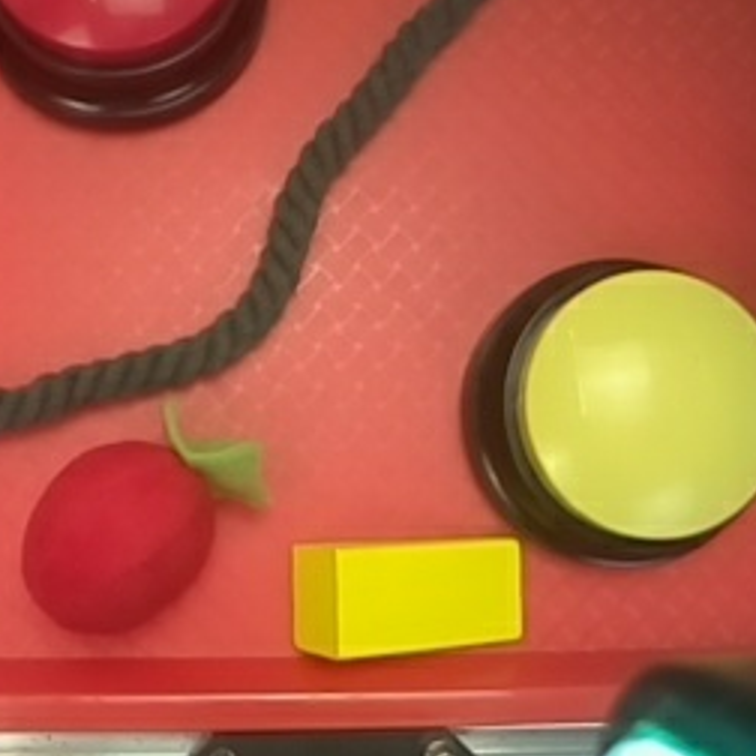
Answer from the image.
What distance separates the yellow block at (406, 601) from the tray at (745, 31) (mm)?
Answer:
Around 209 mm.
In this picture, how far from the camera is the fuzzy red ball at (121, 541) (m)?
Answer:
The fuzzy red ball at (121, 541) sits about 0.252 m away.
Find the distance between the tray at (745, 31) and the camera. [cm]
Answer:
Around 30.1 cm.
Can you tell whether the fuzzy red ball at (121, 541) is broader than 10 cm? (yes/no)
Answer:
no
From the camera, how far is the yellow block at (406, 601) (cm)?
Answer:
The depth is 27.4 cm.
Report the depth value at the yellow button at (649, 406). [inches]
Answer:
That's 10.1 in.
